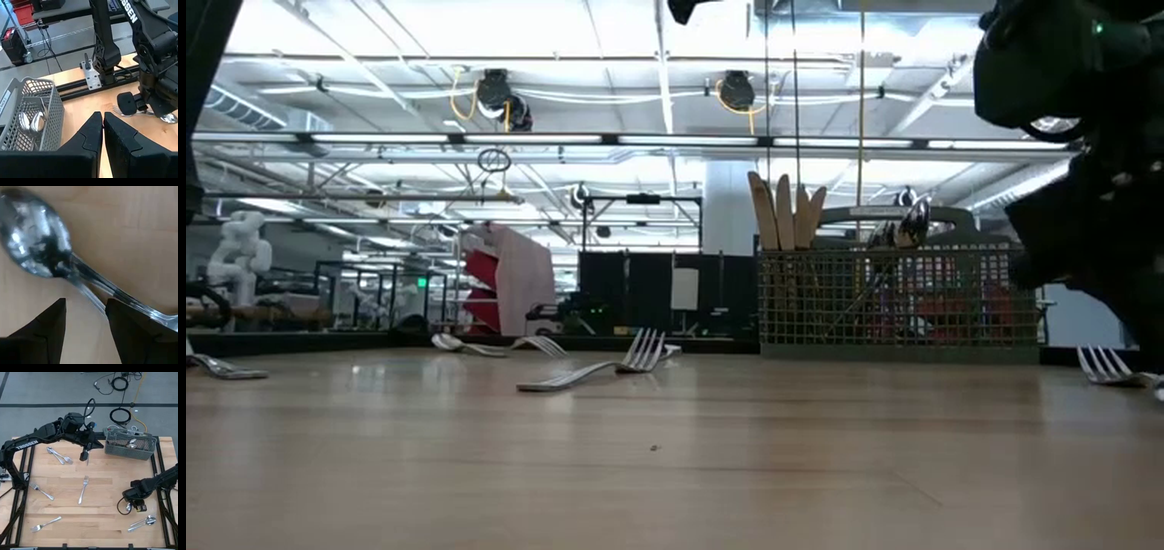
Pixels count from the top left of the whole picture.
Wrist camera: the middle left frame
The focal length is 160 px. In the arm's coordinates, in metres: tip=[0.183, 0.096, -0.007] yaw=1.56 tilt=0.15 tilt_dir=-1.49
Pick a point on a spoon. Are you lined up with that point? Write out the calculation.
Spoon: at (43, 245)
Where the gripper would land: (88, 303)
Gap right in the image ≈ -0.027 m
Gap up in the image ≈ 0.040 m
Image right, in the arm's axes = (cos(yaw), sin(yaw)) = (cos(1.56), sin(1.56)) = (0.011, 1.000)
Image up, in the arm's axes = (-sin(yaw), cos(yaw)) = (-1.000, 0.011)
Move = gap right * image right + gap up * image up = -0.027 * (0.011, 1.000) + 0.040 * (-1.000, 0.011) = (-0.040, -0.027) m
Goal = tip + move = (0.183, 0.096) + (-0.040, -0.027) = (0.143, 0.069) m
Distance to move = sqrt((-0.040)^2 + (-0.027)^2) = 0.048 m
Lined up (within 0.02 m)? 0.048 >= 0.02, so no
